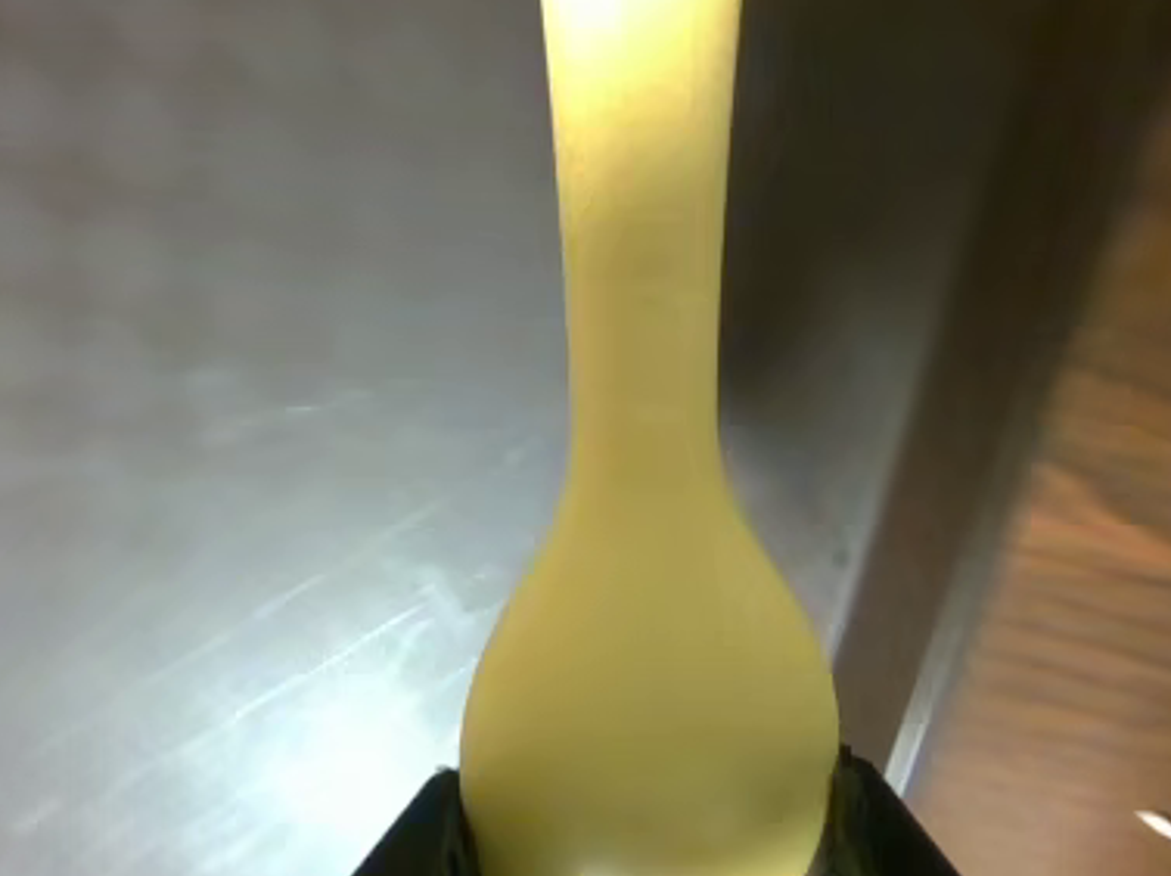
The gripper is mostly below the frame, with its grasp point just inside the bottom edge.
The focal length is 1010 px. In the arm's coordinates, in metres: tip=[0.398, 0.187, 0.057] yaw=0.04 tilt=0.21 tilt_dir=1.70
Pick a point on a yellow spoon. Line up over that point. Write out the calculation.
Yellow spoon: pixel (650, 731)
Going straight down, the gripper lands at: (622, 853)
Error right in the image ≈ 0.003 m
Error up in the image ≈ 0.016 m
Image right, in the arm's axes = (cos(yaw), sin(yaw)) = (cos(0.04), sin(0.04)) = (0.999, 0.040)
Image up, in the arm's axes = (-sin(yaw), cos(yaw)) = (-0.040, 0.999)
Move = error right · image right + error up · image up = 0.003 · (0.999, 0.040) + 0.016 · (-0.040, 0.999) = (0.002, 0.016) m
Target = tip + move = (0.398, 0.187) + (0.002, 0.016) = (0.400, 0.203) m
Length of the move = √(0.002² + 0.016²) = 0.016 m
Lined up before moving (within 0.02 m)? 0.016 < 0.02, so yes
